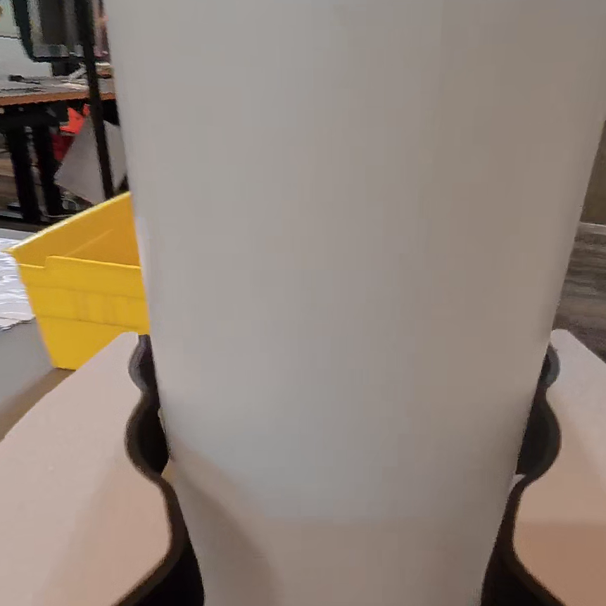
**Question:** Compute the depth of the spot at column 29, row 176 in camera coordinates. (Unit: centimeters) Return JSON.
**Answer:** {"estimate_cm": 326.3}

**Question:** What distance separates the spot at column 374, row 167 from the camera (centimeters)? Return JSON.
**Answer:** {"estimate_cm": 6.9}

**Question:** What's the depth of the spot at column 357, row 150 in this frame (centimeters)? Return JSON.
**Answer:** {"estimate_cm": 6.8}

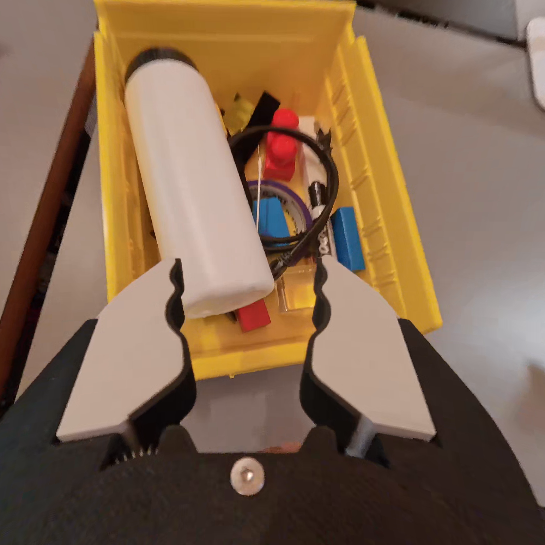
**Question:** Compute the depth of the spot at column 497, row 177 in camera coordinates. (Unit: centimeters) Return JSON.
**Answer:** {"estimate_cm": 38.2}

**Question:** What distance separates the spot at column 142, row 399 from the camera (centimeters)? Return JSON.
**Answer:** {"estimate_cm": 6.4}

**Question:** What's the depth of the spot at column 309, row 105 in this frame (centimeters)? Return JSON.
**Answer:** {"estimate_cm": 32.8}

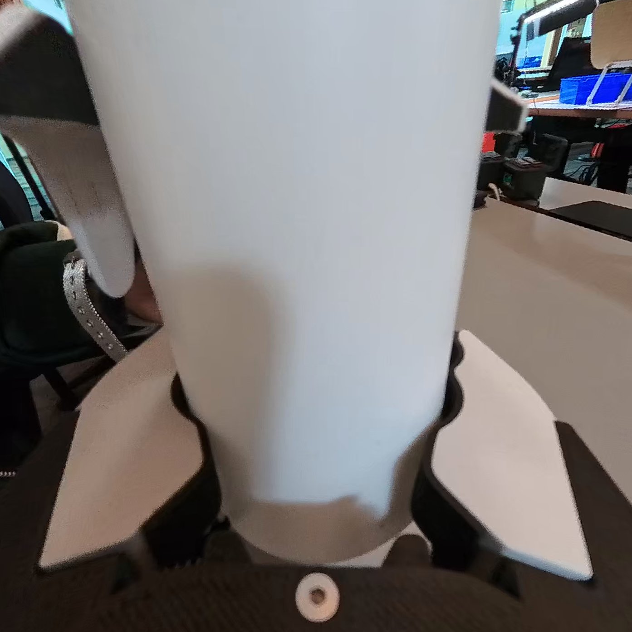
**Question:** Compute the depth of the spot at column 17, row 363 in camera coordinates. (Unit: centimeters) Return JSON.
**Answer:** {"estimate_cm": 25.4}

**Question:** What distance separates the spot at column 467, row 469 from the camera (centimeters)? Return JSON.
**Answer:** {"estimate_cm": 7.1}

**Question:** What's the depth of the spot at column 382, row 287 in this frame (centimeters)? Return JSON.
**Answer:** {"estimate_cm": 6.5}

